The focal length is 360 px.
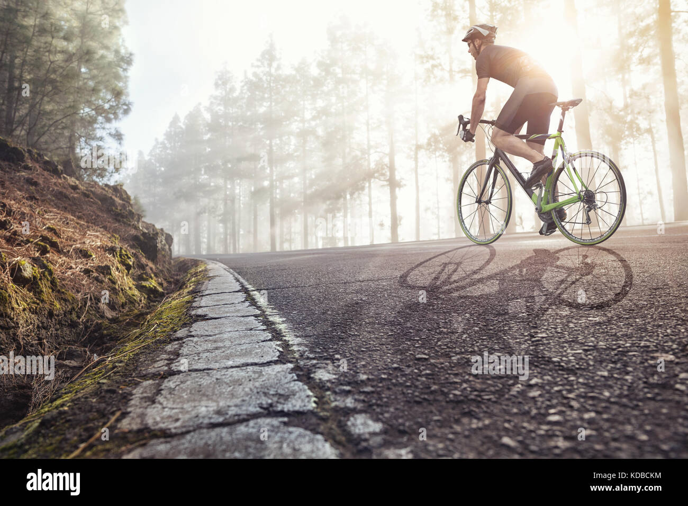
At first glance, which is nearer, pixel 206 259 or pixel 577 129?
pixel 206 259

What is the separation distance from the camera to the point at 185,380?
4.59ft

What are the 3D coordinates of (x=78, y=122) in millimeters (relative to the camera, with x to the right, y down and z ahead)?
(-9513, -4686, 12859)

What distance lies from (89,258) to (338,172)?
73.5 feet

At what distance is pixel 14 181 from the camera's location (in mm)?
4586

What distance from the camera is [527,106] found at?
12.8 feet

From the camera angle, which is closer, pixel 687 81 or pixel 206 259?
pixel 206 259

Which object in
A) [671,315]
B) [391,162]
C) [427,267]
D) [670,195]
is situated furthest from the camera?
[670,195]

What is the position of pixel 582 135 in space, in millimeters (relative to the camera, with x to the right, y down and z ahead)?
(8291, -4076, 12500)

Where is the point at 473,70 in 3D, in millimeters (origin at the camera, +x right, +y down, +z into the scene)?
(5579, -7884, 15500)

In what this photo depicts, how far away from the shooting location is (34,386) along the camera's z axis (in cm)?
219

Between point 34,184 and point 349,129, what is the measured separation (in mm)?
25715

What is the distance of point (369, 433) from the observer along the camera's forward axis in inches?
39.0

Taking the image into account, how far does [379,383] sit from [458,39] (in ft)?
71.4

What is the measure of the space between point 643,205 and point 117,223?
228 ft

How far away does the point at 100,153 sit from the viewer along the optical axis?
15.4 m

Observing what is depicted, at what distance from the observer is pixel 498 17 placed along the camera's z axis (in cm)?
1477

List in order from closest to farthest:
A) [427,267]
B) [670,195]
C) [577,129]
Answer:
[427,267], [577,129], [670,195]

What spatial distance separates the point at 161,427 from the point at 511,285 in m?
2.45

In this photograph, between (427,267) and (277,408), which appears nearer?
(277,408)

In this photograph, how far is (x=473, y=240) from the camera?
524 cm

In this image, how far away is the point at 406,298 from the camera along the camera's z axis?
102 inches

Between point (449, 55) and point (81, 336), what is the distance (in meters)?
24.7
